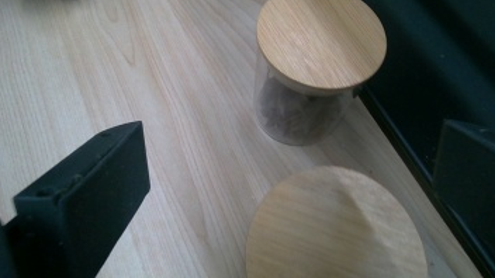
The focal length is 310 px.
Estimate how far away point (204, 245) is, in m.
0.187
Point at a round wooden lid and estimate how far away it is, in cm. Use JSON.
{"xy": [332, 226], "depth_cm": 11.5}
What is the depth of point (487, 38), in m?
0.261
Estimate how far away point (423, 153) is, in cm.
20.8
